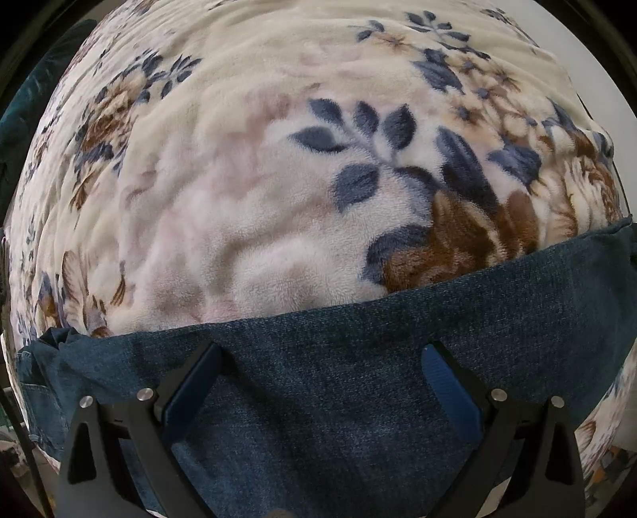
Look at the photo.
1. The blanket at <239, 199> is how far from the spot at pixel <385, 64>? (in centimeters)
Somewhere around 15.4 centimeters.
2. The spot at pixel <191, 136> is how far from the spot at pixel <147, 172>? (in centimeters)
Somewhere around 4.5 centimeters.
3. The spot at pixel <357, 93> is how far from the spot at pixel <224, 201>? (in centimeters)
Somewhere around 11.4 centimeters.
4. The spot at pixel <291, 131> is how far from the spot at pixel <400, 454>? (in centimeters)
Somewhere around 20.6 centimeters.
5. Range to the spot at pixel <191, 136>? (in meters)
Roughly 0.139 meters.
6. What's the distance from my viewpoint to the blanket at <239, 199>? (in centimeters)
Around 13.2 centimeters.
